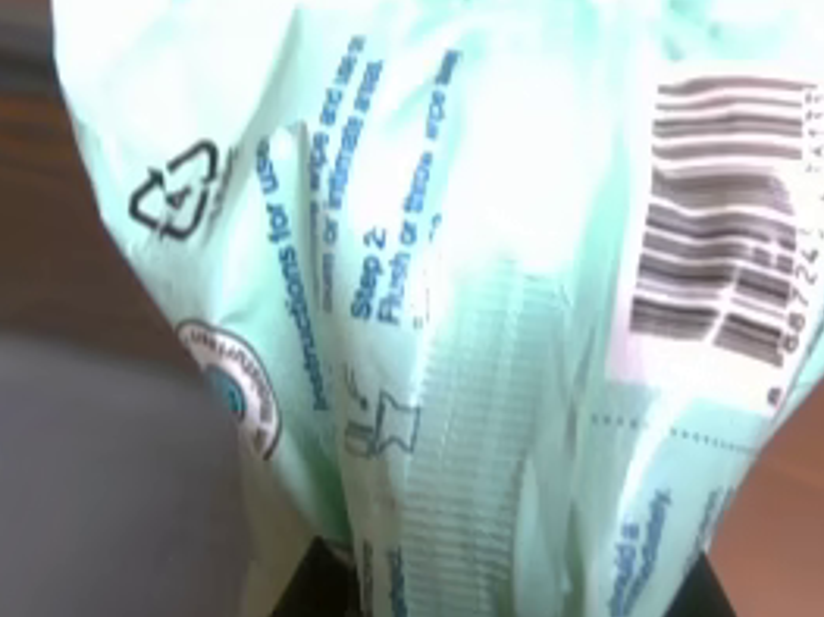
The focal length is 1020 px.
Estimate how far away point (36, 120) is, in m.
0.404
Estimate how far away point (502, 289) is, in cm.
7.2
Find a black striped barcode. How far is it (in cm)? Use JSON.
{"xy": [728, 258], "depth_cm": 7.0}
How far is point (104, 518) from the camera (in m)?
0.521
